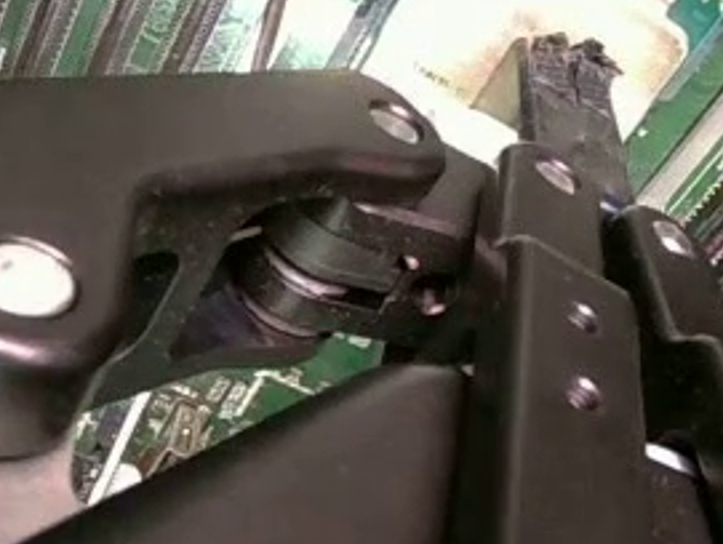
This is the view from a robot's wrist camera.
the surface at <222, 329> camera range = 112 millimetres
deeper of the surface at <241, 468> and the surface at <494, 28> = the surface at <494, 28>
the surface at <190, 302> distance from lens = 107 millimetres
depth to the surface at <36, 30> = 173 millimetres
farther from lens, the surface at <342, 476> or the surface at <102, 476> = the surface at <102, 476>
